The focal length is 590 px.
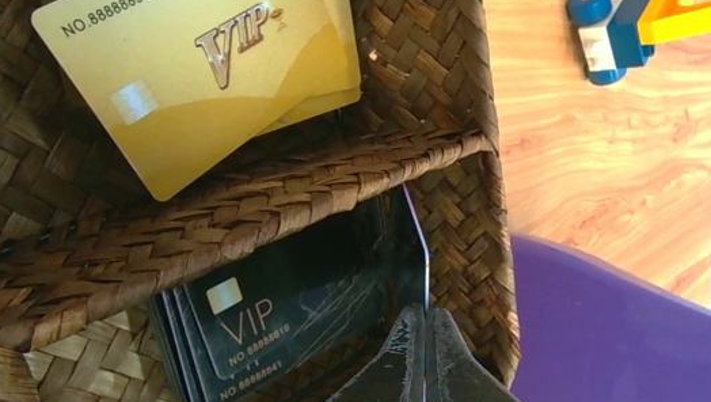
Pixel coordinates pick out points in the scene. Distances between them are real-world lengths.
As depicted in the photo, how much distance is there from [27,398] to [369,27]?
16.2cm

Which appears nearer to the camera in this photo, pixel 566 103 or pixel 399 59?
pixel 399 59

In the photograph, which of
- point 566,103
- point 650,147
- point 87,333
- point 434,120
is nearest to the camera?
point 87,333

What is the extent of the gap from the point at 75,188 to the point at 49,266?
0.147 ft

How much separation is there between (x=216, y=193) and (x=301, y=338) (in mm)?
66

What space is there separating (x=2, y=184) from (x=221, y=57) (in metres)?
0.068

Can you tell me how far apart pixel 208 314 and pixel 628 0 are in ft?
1.099

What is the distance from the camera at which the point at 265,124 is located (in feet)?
0.631

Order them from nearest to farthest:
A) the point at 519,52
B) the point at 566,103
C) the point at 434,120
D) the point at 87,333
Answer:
the point at 87,333 < the point at 434,120 < the point at 519,52 < the point at 566,103

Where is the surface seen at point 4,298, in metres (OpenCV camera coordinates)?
(-0.069, 0.020, 0.123)

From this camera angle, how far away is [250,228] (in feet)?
0.449

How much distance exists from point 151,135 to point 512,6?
24.3 centimetres

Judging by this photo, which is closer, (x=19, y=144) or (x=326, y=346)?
(x=19, y=144)

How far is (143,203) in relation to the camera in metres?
0.188

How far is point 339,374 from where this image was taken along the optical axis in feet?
0.824

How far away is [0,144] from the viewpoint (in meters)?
0.169

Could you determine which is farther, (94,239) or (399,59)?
(399,59)

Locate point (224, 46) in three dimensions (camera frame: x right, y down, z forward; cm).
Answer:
(-3.7, -4.4, 18.1)

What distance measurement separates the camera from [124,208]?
187mm

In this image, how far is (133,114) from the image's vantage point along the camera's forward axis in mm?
165

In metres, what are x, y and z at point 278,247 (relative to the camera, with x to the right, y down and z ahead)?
(-0.025, 0.016, 0.203)

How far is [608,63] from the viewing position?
0.379 m

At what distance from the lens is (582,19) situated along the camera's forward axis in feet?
1.232
